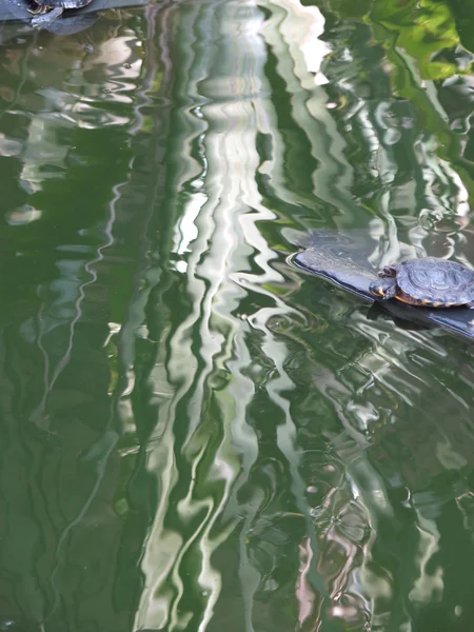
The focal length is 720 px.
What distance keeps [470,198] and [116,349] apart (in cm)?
192

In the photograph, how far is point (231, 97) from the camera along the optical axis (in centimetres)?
431

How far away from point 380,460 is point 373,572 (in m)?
0.40

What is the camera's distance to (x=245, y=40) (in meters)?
4.92

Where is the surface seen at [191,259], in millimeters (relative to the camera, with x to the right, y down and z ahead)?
(-197, -242, 3082)

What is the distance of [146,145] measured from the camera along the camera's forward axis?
3830 mm

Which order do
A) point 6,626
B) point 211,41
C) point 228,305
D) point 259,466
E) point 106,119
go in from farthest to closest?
point 211,41 > point 106,119 > point 228,305 > point 259,466 > point 6,626

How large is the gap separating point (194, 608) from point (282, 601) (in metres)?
0.23

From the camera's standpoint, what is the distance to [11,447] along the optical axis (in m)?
2.29

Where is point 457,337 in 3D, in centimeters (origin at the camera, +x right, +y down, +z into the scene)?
(86, 8, 279)

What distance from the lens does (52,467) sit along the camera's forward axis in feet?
7.32

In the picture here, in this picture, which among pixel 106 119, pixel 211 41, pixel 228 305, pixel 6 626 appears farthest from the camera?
pixel 211 41

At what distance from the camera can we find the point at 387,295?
2.91 m

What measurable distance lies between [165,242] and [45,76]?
6.66ft

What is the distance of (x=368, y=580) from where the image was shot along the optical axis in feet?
6.31

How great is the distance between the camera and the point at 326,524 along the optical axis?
2.06 m

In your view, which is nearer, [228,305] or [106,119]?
[228,305]

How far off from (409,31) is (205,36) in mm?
1419

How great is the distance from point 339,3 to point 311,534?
174 inches

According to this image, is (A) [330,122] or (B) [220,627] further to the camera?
(A) [330,122]

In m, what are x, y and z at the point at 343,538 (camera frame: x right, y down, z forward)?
(0.30, 0.63, 2.02)

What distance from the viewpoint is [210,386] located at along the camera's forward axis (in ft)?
8.24
